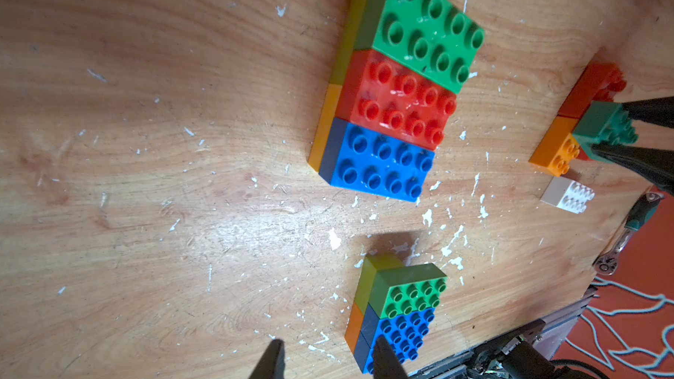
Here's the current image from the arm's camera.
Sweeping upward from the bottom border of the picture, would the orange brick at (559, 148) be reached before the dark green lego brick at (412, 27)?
yes
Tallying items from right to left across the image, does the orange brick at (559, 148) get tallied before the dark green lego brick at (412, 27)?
yes
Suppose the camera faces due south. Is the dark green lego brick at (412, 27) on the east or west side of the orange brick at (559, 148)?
east
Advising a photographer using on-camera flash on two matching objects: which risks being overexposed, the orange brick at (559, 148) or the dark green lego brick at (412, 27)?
the dark green lego brick
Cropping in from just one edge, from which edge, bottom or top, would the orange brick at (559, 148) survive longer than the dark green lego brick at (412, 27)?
top
